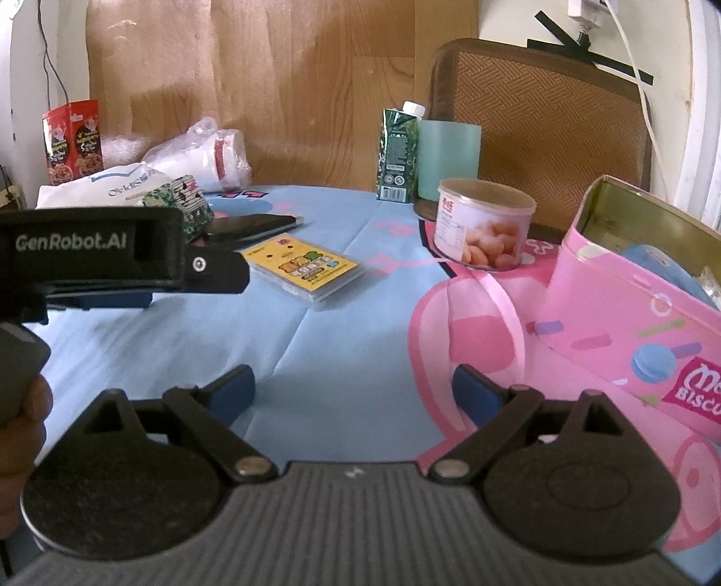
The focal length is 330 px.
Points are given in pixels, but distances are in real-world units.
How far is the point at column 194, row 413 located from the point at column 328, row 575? 0.05 m.
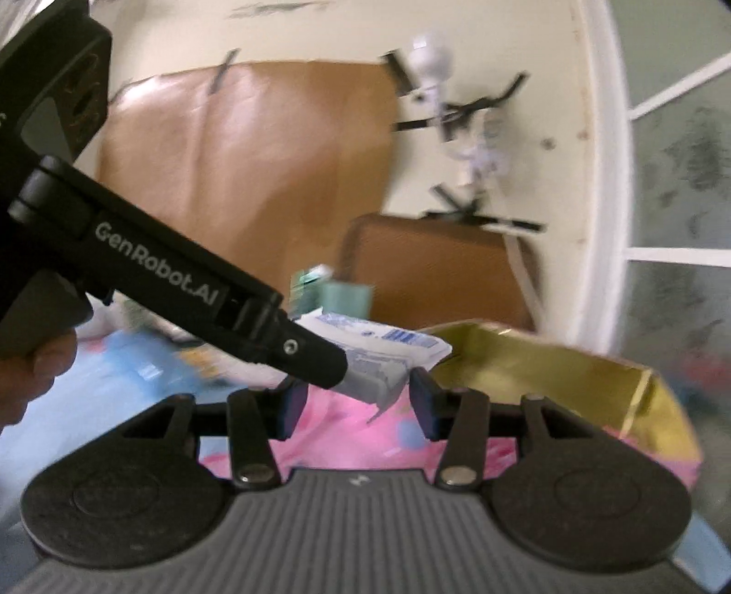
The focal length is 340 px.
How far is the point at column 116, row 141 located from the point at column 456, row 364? 0.94 m.
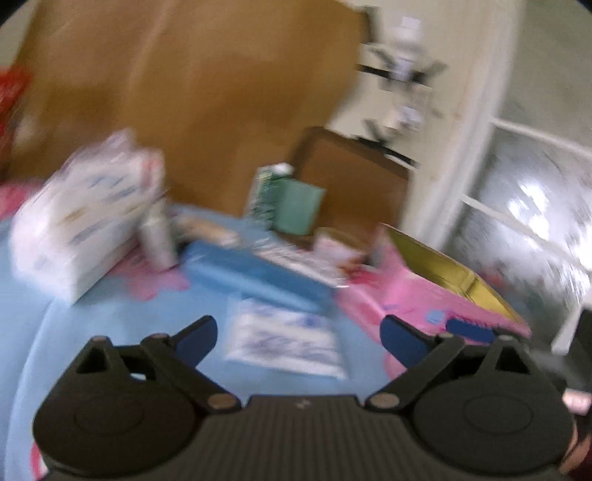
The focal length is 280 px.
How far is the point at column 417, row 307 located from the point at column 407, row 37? 0.54 m.
